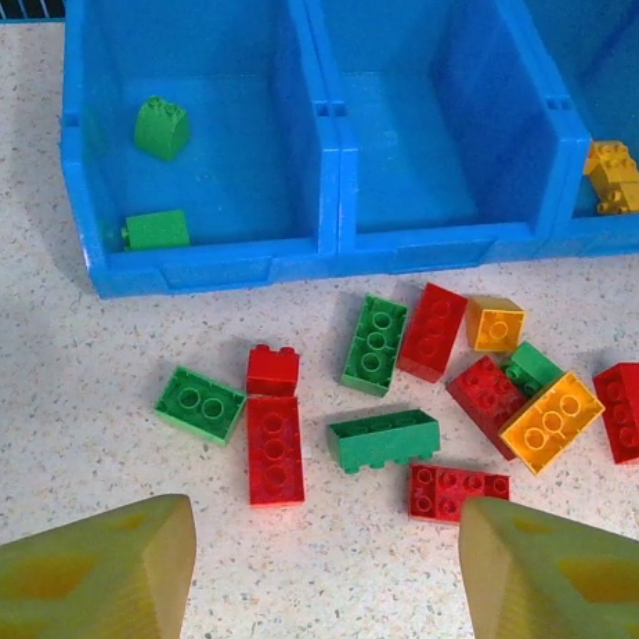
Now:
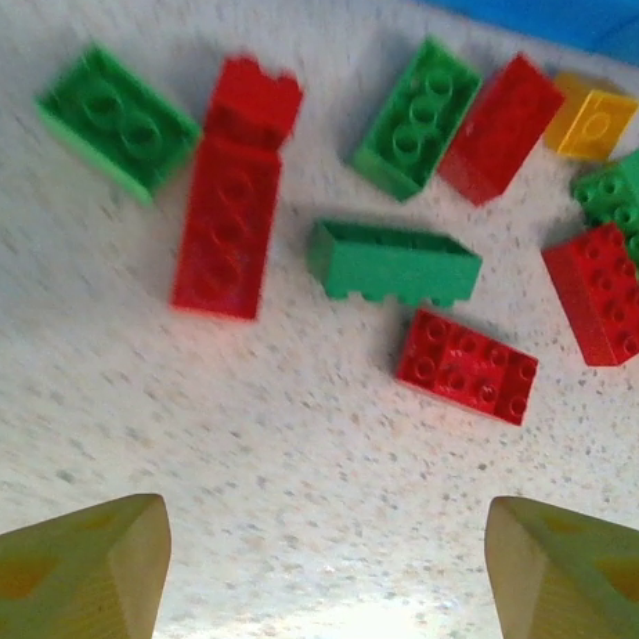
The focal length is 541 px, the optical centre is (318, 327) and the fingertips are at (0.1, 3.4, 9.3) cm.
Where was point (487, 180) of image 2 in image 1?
[431, 367]
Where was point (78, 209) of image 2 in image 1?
[186, 461]
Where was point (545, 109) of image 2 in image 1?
[456, 310]
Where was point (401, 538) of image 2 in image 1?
[452, 638]
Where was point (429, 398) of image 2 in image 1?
[440, 525]
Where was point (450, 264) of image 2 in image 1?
[419, 430]
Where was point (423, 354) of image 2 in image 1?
[420, 494]
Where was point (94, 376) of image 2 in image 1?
[214, 563]
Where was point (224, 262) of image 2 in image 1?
[277, 469]
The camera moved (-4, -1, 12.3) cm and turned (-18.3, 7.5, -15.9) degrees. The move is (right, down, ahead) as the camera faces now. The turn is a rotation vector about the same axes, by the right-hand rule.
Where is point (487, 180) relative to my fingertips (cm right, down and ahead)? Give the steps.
In image 1: (431, 367)
Lens distortion: small
With the camera's turn undone = (431, 367) rotated by (18.3, -7.5, 15.9) degrees = (369, 214)
Shift in x = 369 - 487 = -118 px
Pixels from centre = 369 - 318 = 51 px
Depth = (focal length * move right - pixels from centre * move ahead) / shift = (541 * (-4) - 51 * 12.3) / (-118) = (-2164 - 627.3) / (-118) = -2791.3 / (-118) = 23.7 cm
Right of the camera = (x - centre x) * depth / focal length = (487 - 318) * 23.7 / 541 = 7.4 cm
Down from the camera = (y - centre y) * depth / focal length = (180 - 327) * 23.7 / 541 = -6.4 cm
From the fingertips = (right, down, depth) - fingertips = (7.4, -6.4, 23.7) - (0.1, 3.4, 9.3) = (7.3, -9.8, 14.4) cm
Would the fingertips close on that exact spot? no
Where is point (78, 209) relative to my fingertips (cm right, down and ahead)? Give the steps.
In image 1: (186, 461)
Lens distortion: small
With the camera's turn undone = (186, 461) rotated by (18.3, -7.5, 15.9) degrees = (102, 237)
Shift in y = 237 - 209 = 28 px
Pixels from centre = 237 - 327 = -90 px
Depth = (focal length * move down - pixels from centre * move ahead) / shift = (541 * (-1) - (-90) * 12.3) / 28 = (-541 - (-1107)) / 28 = 566 / 28 = 20.2 cm
Right of the camera = (x - centre x) * depth / focal length = (78 - 318) * 20.2 / 541 = -9.0 cm
Down from the camera = (y - centre y) * depth / focal length = (209 - 327) * 20.2 / 541 = -4.4 cm
From the fingertips = (right, down, depth) - fingertips = (-9.0, -4.4, 20.2) - (0.1, 3.4, 9.3) = (-9.1, -7.8, 10.9) cm
Would the fingertips close on that exact spot? no
